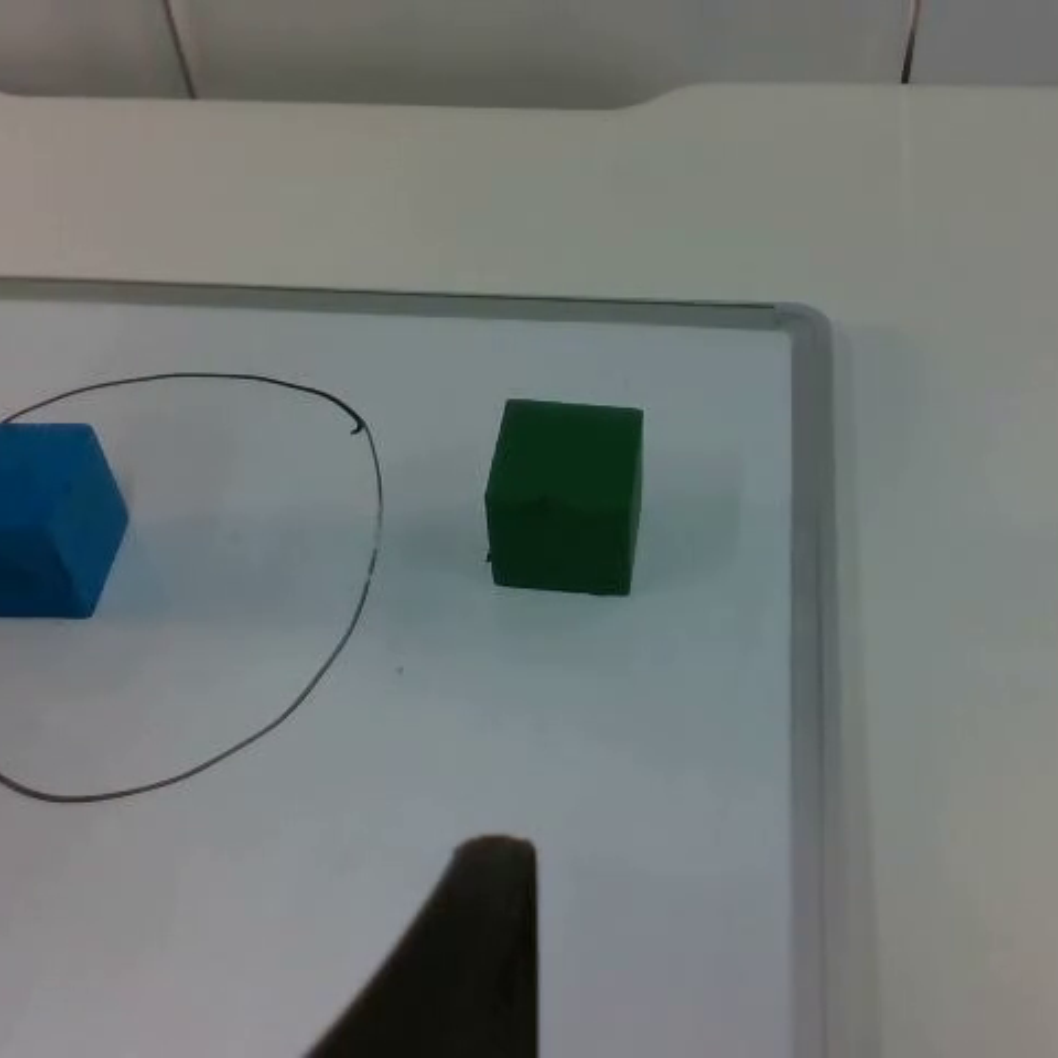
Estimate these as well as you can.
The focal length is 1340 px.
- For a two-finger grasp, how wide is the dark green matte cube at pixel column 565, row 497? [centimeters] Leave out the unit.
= 5.2
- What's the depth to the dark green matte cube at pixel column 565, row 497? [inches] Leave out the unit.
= 17.7
